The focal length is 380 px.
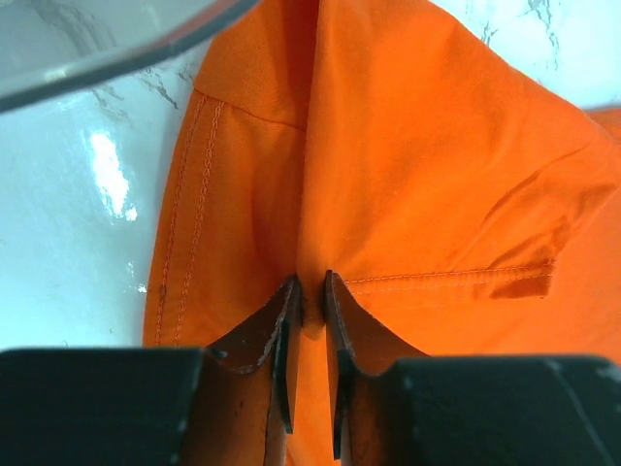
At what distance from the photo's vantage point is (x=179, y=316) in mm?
146

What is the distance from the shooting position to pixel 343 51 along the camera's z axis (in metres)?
0.13

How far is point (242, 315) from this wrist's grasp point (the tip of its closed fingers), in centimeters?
3.2

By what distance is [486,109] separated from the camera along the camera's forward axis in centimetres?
15.1

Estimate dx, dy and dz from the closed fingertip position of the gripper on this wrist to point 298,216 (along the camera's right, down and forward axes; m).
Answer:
(-0.005, -0.026, -0.007)

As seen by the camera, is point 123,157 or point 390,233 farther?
point 390,233

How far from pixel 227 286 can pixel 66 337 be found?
60mm

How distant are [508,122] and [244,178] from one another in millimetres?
110

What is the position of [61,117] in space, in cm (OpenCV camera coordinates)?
(-7.6, -3.5, 11.3)

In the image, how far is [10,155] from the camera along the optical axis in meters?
0.11

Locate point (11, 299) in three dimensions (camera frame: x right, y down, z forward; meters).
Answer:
(-0.103, 0.022, 0.126)

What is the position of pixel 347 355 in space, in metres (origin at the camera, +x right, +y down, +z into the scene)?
(0.006, 0.023, 0.073)

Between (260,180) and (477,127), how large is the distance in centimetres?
9.1

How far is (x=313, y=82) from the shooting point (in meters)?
0.13

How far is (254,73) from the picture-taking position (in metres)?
0.12

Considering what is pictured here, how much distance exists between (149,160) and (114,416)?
0.360ft

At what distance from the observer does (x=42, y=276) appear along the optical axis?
127mm

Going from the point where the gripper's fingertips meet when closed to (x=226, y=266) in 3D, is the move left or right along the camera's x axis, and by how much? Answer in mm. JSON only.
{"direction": "left", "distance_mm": 33}

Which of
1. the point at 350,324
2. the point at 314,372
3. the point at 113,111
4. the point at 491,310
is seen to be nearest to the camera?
the point at 350,324

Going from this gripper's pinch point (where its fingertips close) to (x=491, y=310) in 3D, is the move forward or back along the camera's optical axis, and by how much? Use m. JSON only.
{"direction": "forward", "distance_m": 0.052}

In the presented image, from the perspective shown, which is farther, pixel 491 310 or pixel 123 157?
pixel 491 310

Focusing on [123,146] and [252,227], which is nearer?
[123,146]

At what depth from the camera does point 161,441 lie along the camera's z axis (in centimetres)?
2.9

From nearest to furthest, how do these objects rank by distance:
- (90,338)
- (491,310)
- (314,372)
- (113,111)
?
(113,111), (90,338), (314,372), (491,310)

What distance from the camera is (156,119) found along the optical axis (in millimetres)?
121

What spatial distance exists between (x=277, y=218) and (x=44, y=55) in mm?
85
